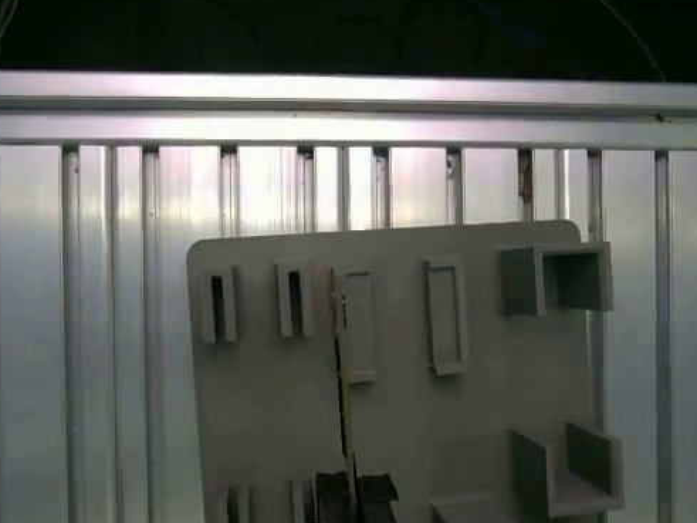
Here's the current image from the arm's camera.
How far does the grey holder plate @ x=270, y=405 lie from the point of view of this shot?
Answer: It's about 28.1 cm away.
Point x=7, y=520: more than 10 cm from the lens or not?
Answer: Yes.
Tell me if point x=535, y=365 is nearer to the camera than 14 cm.
Answer: No.
